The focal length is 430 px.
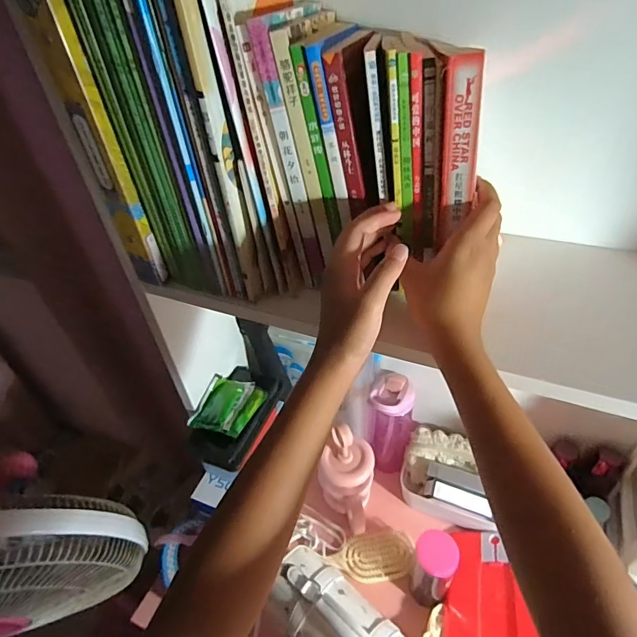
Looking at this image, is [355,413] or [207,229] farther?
[355,413]

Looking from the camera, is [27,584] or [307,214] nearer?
[307,214]

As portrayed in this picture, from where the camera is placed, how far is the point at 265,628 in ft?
2.102

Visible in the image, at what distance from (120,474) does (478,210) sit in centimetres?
143.0

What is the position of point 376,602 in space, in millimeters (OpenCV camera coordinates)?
(89, 433, 655)

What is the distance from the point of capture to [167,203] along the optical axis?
0.398m

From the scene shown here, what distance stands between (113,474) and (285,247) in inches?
51.18

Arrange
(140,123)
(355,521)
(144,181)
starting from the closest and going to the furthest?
(140,123) → (144,181) → (355,521)

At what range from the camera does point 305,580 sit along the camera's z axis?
51.7cm

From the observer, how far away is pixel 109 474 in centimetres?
139.6

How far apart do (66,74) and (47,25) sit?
32 millimetres

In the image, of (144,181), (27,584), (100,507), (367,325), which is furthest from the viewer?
(100,507)

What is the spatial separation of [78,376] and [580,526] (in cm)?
155.2

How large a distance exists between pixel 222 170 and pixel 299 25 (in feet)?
0.430

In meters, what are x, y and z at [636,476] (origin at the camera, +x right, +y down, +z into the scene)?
(0.451, 0.224, 0.609)

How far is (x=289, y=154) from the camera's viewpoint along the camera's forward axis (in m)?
0.364

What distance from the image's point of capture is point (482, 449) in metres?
0.301

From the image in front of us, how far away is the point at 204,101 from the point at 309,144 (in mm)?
90

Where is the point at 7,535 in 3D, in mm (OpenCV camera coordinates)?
(-345, 241, 477)

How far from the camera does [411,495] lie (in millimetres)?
734

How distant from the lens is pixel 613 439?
0.620 meters

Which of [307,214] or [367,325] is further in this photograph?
[307,214]

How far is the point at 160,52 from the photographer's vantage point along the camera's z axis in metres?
0.301
